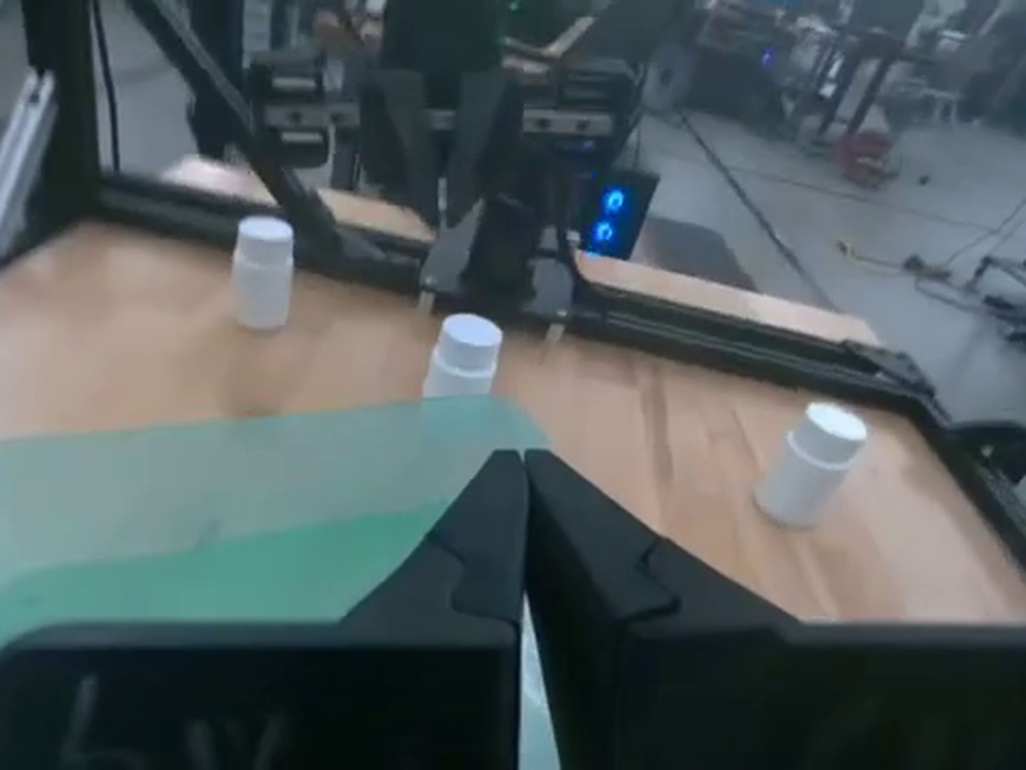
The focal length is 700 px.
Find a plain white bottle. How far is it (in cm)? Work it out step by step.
Position in the image: (263, 257)
Edges: (256, 327), (268, 217)
Apparent size = √((268 - 256)² + (327 - 217)²) = 111 px
Physical size ≈ 7.6 cm
Depth = focal length · physical size / apparent size = 700 · 7.6 / 111 = 47.9 cm
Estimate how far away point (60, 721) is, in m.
0.036
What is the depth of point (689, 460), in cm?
47.4
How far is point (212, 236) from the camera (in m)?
0.578
